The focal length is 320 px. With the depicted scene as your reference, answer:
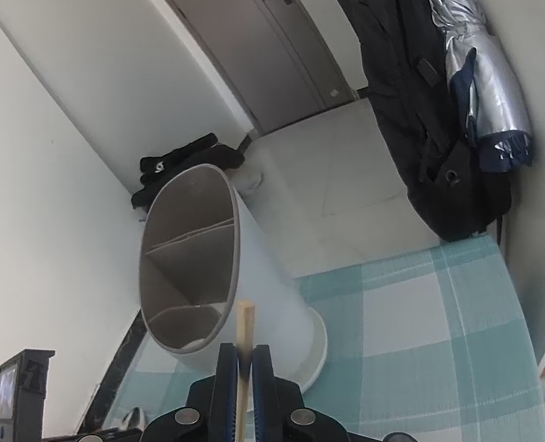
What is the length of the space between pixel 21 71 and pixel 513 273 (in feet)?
5.696

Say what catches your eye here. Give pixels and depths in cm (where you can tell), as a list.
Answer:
- single chopstick (247, 321)
- white utensil holder (196, 265): 22.8 cm
- grey door (237, 20): 203.8 cm

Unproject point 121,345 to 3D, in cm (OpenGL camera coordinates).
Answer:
(-58.9, -47.4, -105.7)

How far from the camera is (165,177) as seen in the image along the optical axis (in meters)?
1.246

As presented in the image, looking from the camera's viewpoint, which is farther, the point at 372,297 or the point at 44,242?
the point at 44,242

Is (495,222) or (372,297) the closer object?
(372,297)

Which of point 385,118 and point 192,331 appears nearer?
point 192,331

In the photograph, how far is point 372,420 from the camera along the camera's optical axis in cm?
18.4

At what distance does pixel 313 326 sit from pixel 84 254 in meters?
1.101

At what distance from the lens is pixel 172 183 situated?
245mm

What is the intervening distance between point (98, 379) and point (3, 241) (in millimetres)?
620

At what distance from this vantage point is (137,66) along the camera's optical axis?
1.625m

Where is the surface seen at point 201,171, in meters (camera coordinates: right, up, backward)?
(-0.051, 0.037, -0.226)

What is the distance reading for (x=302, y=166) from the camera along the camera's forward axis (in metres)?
1.712

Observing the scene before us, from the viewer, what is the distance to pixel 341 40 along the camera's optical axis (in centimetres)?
199.8

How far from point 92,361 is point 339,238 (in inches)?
39.66

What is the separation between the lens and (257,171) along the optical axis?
1882mm

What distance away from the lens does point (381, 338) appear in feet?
0.783
